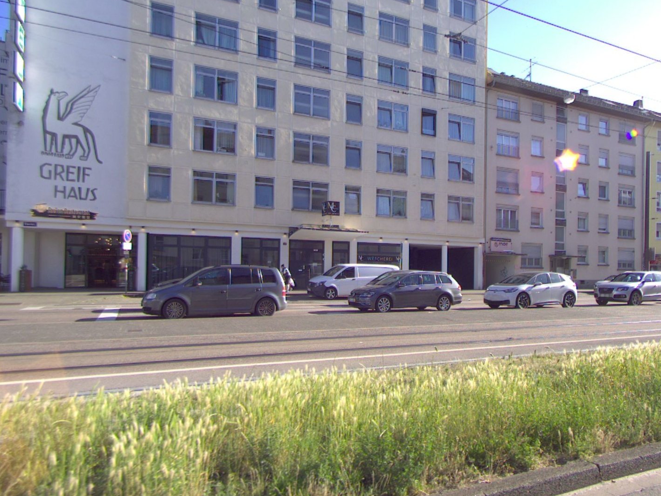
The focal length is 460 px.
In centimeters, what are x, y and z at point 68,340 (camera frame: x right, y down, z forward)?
(-485, 166, 875)

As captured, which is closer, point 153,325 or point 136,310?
point 153,325

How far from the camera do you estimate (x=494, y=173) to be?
114ft

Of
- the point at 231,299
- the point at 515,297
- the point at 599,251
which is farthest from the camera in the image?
the point at 599,251

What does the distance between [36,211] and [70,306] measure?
870 cm

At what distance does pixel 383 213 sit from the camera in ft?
99.3

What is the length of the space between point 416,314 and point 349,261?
11.6 m

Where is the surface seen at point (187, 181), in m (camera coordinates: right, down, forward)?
(-7.77, -3.46, 25.55)

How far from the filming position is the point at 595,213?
1542 inches

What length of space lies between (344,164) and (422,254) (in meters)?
14.6

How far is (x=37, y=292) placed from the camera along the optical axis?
855 inches

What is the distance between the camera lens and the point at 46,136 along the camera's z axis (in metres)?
23.4

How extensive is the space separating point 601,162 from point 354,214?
25.3 meters

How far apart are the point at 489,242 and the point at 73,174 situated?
2708cm

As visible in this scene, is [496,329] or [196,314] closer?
[496,329]

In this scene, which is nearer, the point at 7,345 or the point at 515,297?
the point at 7,345

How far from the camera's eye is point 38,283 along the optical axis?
2672 centimetres

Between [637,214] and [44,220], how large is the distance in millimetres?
46142

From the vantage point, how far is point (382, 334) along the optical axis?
32.5 feet

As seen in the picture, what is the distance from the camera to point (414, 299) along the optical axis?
55.4ft

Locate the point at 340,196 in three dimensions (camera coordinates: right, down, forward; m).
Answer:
(0.70, -3.13, 29.03)

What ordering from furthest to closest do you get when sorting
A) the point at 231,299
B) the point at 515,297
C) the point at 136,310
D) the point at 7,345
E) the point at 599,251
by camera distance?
the point at 599,251 > the point at 515,297 > the point at 136,310 > the point at 231,299 > the point at 7,345

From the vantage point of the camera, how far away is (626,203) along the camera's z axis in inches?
1597
